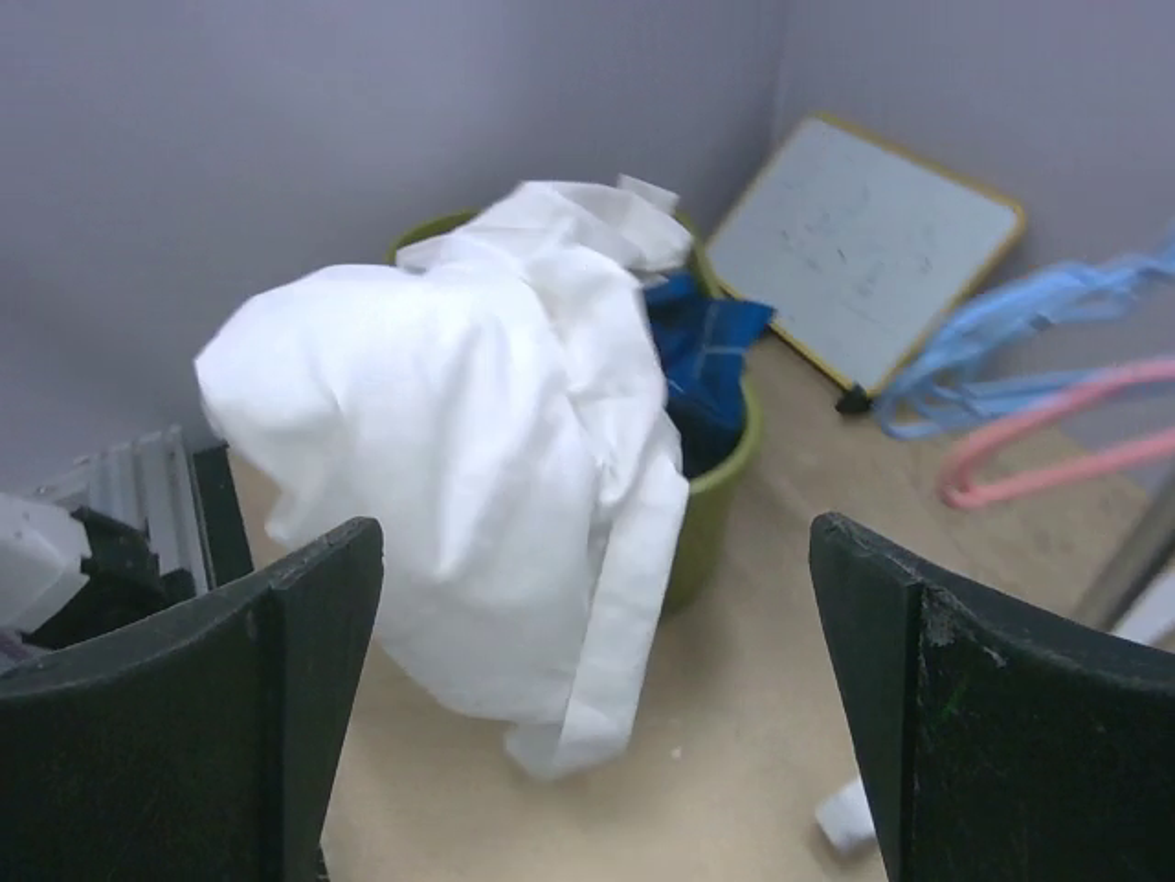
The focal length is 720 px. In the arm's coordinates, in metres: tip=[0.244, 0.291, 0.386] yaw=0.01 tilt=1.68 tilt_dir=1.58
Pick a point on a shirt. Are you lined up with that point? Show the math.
Shirt: at (480, 441)
Spot straight below the gripper: below the picture
Error right in the picture: about -0.074 m
Error up in the picture: about 0.180 m
Picture right, in the arm's axes = (cos(yaw), sin(yaw)) = (cos(0.01), sin(0.01)) = (1.000, 0.010)
Picture up, in the arm's axes = (-sin(yaw), cos(yaw)) = (-0.010, 1.000)
Move = error right * picture right + error up * picture up = -0.074 * (1.000, 0.010) + 0.180 * (-0.010, 1.000) = (-0.076, 0.179) m
Target = tip + move = (0.244, 0.291) + (-0.076, 0.179) = (0.168, 0.470) m
Length of the move = sqrt((-0.076)^2 + 0.179^2) = 0.194 m
Lined up (within 0.02 m)? 0.194 >= 0.02, so no
